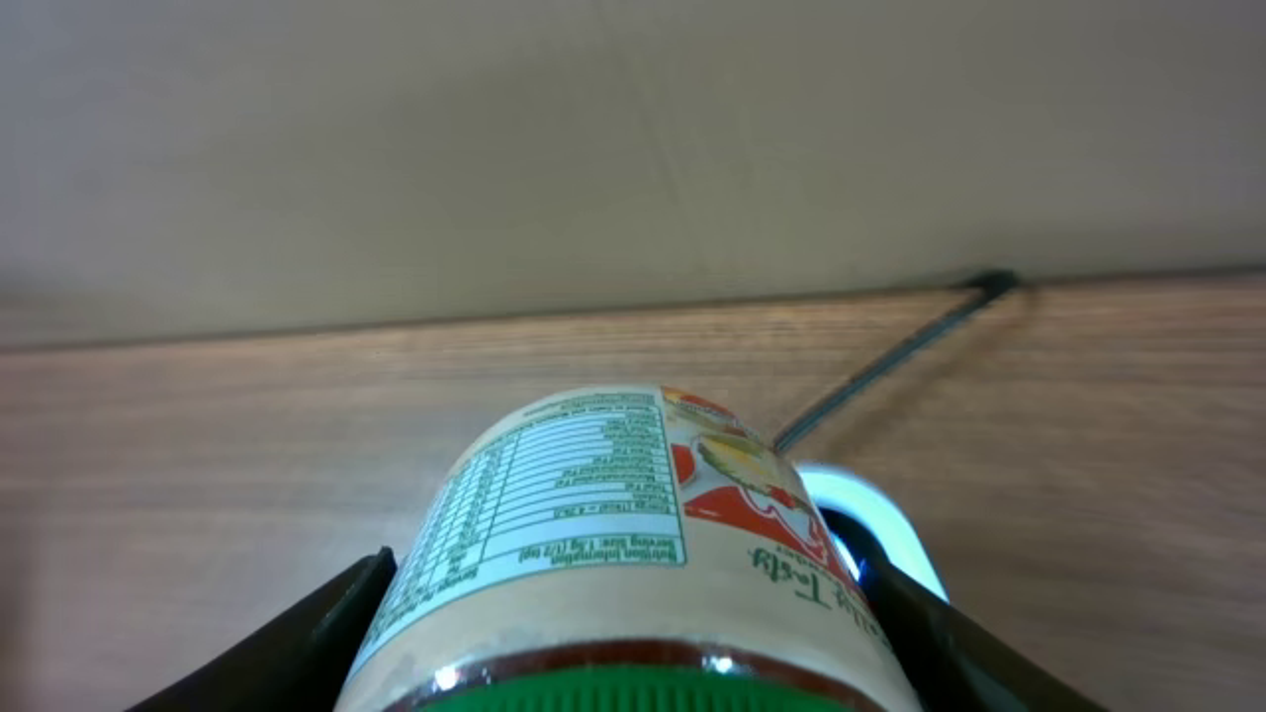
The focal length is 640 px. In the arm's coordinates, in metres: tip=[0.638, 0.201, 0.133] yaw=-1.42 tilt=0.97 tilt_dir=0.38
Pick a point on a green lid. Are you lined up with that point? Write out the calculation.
Green lid: at (626, 685)
Where the gripper would land if lowered straight down: (625, 589)
Offset right in the image ≈ 0.012 m
Offset up in the image ≈ -0.013 m
Image right, in the arm's axes = (cos(yaw), sin(yaw)) = (cos(-1.42), sin(-1.42)) = (0.150, -0.989)
Image up, in the arm's axes = (-sin(yaw), cos(yaw)) = (0.989, 0.150)
Move = offset right * image right + offset up * image up = 0.012 * (0.150, -0.989) + (-0.013) * (0.989, 0.150) = (-0.011, -0.014) m
Target = tip + move = (0.638, 0.201) + (-0.011, -0.014) = (0.627, 0.187) m
Distance to move = sqrt((-0.011)^2 + (-0.014)^2) = 0.018 m
Lined up (within 0.02 m)? 0.018 < 0.02, so yes
